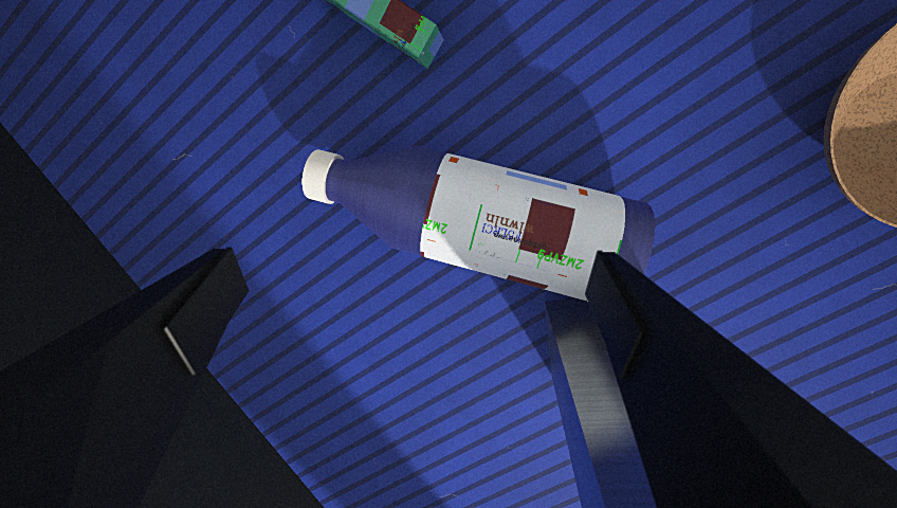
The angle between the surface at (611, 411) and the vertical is 0 degrees.
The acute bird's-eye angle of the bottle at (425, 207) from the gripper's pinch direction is 13 degrees.
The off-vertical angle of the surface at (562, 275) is 62 degrees.
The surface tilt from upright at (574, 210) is 51 degrees.
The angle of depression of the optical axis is 74 degrees.
